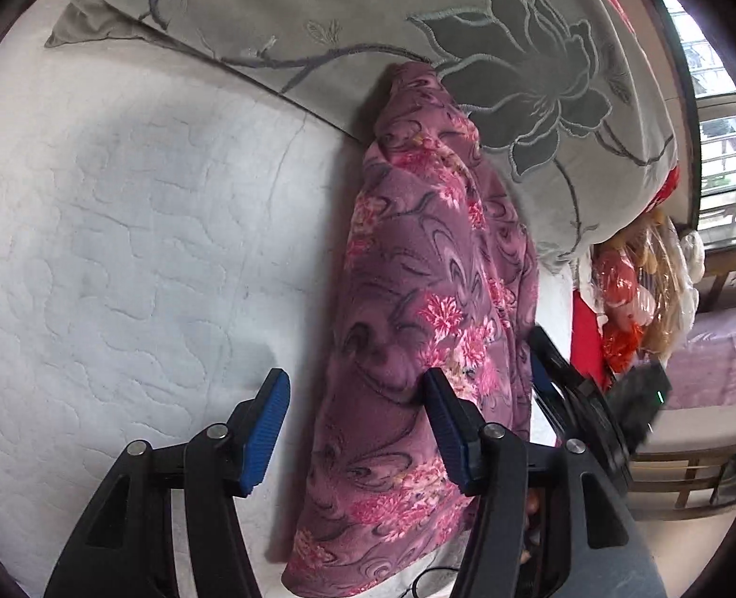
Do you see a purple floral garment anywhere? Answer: yes
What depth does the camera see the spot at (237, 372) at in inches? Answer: In camera coordinates, the spot at (237, 372) has a depth of 5.2 inches.
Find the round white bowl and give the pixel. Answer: I can't tell, because I don't see any round white bowl.
